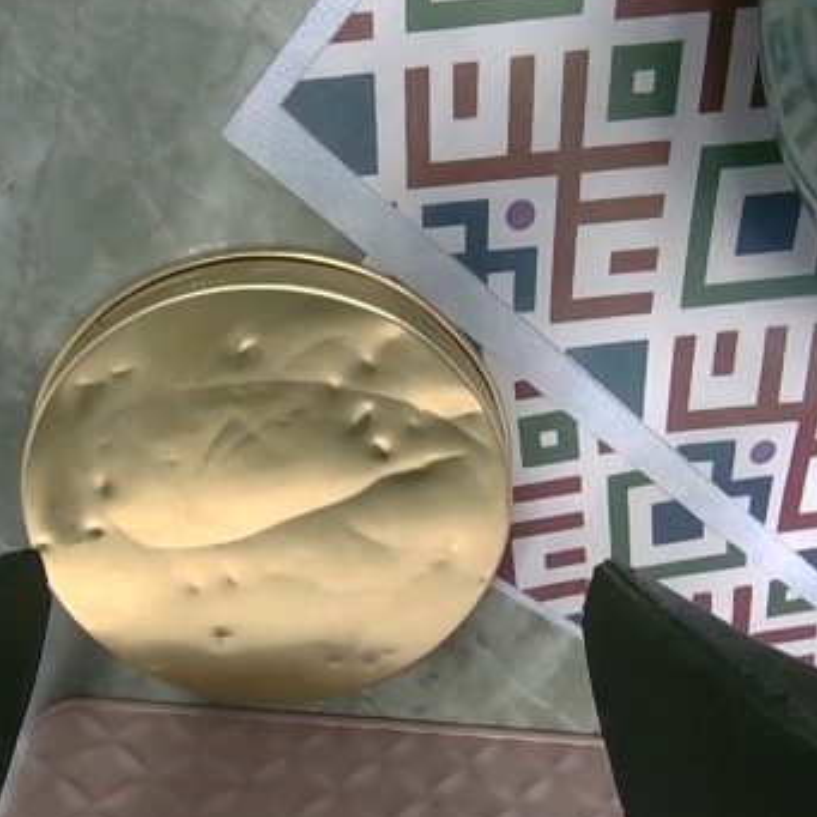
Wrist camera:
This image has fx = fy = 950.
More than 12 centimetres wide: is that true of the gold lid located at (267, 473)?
Nope
